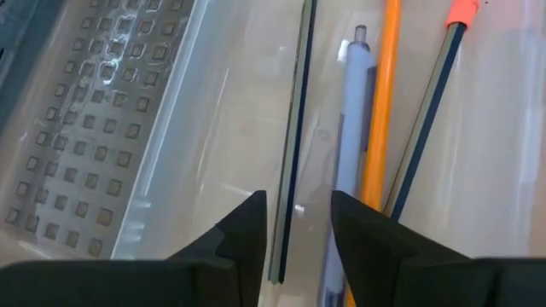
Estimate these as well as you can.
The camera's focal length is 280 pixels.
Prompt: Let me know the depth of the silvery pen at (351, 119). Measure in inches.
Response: 4.9 inches.

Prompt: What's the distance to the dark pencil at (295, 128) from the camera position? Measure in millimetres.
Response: 139 millimetres.

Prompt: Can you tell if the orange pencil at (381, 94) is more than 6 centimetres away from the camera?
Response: Yes.

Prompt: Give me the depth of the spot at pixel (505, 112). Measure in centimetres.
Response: 12.1 centimetres.

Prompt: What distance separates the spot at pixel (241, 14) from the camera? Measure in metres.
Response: 0.159 metres.

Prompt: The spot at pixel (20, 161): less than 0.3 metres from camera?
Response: Yes.

